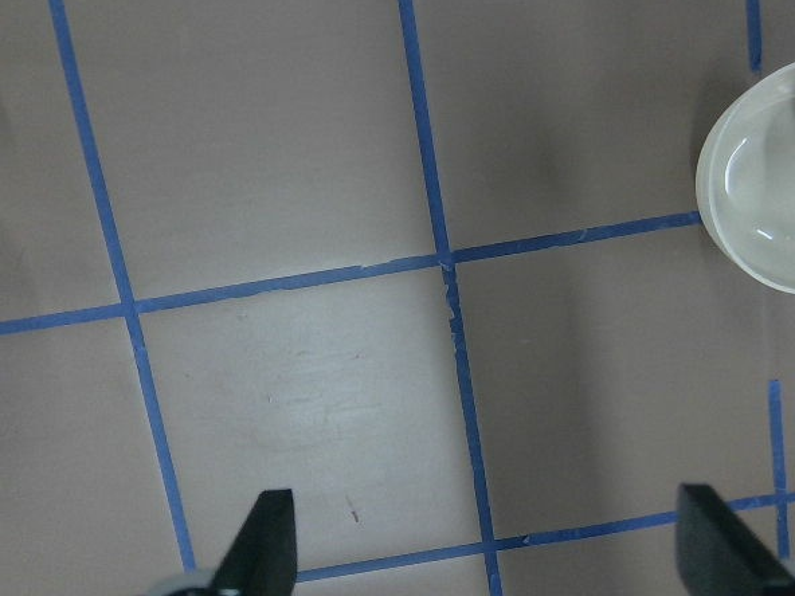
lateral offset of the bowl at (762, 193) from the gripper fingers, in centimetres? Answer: Right by 22.8 centimetres
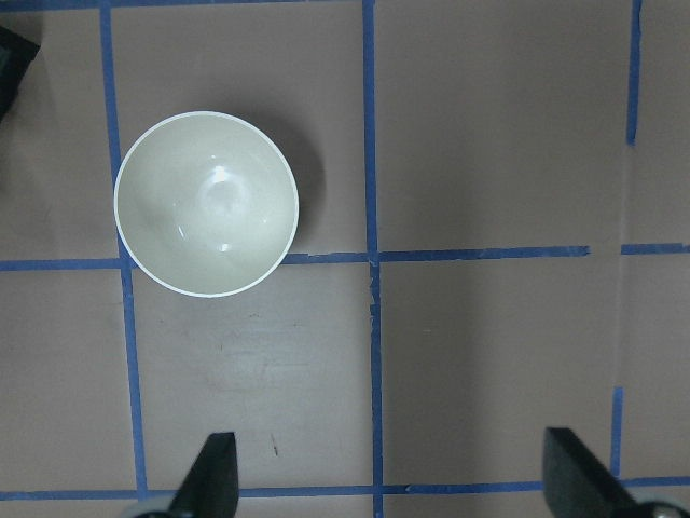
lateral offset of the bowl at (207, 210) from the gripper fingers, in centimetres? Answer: Left by 14.9 centimetres
